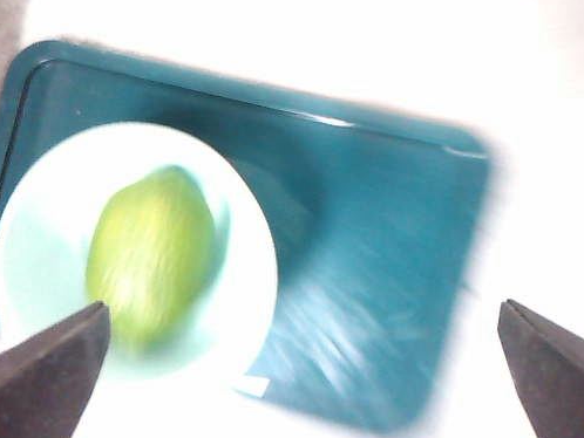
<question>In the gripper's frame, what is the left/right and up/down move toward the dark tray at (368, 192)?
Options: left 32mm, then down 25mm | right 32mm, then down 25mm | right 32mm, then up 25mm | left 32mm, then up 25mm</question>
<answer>right 32mm, then down 25mm</answer>
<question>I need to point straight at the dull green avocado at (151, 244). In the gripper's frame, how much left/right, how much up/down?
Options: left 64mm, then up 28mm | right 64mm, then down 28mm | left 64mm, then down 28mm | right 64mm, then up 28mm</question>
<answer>left 64mm, then down 28mm</answer>
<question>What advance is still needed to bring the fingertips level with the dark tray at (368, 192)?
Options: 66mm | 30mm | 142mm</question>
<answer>142mm</answer>
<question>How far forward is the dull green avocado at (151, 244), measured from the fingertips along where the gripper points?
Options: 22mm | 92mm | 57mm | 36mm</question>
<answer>92mm</answer>
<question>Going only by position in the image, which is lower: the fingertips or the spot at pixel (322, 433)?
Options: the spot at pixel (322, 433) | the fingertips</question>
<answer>the spot at pixel (322, 433)</answer>
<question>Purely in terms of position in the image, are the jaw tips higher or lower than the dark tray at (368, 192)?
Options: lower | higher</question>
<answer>lower</answer>
